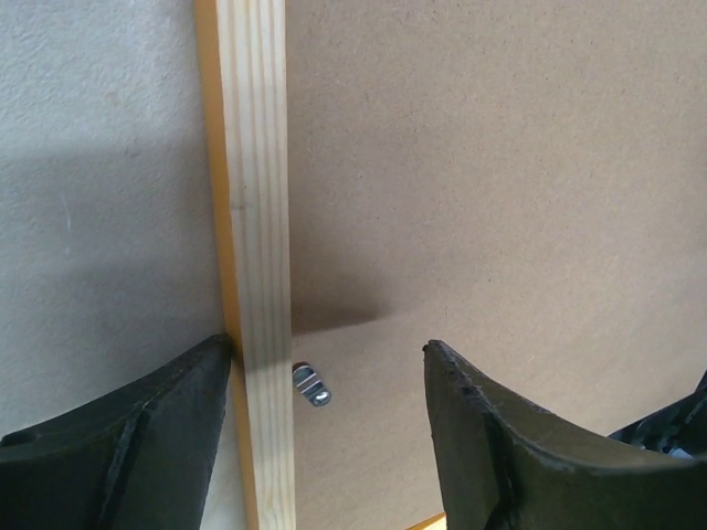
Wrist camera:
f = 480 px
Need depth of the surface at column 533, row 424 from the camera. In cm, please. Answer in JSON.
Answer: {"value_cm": 8}
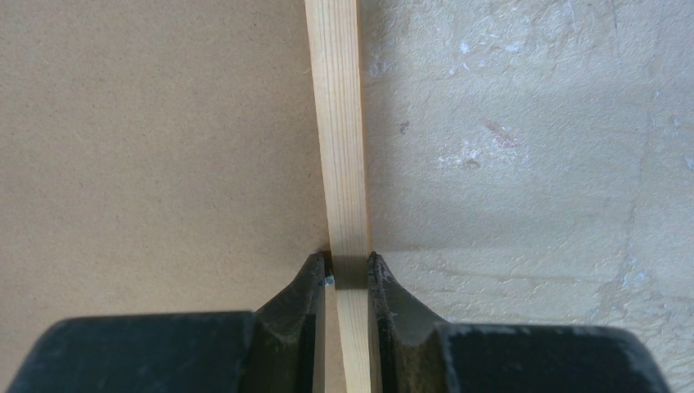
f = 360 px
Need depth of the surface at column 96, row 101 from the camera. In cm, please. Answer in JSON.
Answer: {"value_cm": 13}
